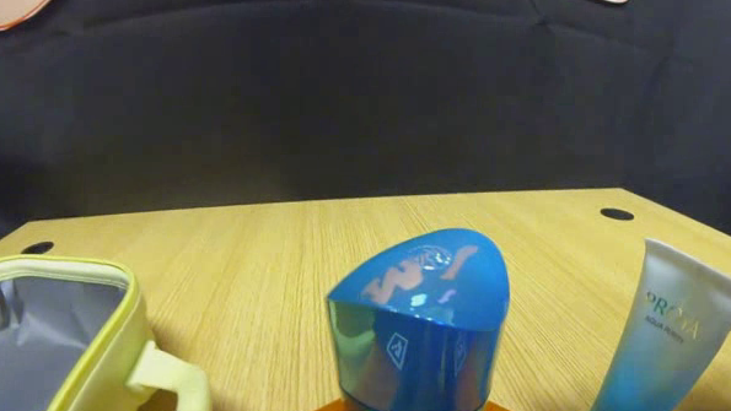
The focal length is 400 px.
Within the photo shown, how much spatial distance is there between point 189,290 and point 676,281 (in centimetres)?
37.5

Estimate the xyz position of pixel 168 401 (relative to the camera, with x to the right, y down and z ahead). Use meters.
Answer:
(-0.133, 0.139, 0.202)

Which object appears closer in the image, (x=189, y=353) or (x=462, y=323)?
(x=462, y=323)

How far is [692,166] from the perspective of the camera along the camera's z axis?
68.5 centimetres

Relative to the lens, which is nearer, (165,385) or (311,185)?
(165,385)

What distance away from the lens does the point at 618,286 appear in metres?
0.327

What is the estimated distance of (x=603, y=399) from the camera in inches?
5.17

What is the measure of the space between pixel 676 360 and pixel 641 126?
0.719 m

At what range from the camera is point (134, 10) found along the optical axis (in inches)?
16.82

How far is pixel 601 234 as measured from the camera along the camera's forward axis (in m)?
0.456

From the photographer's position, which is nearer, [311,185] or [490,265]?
[490,265]

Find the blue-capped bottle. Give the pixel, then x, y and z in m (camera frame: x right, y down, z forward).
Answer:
[415,371], at (0.010, 0.040, 0.076)

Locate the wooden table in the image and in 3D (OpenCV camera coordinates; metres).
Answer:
(270, 272), at (-0.095, 0.074, 0.378)

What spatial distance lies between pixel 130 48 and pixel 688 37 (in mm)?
1004

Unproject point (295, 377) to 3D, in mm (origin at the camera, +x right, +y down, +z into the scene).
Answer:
(-50, 129, 238)

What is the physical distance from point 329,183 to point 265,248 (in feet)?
0.670

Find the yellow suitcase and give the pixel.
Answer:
[37, 383]

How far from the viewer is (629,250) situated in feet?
1.333

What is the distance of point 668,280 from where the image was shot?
0.107 metres

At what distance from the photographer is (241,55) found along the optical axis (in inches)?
19.40
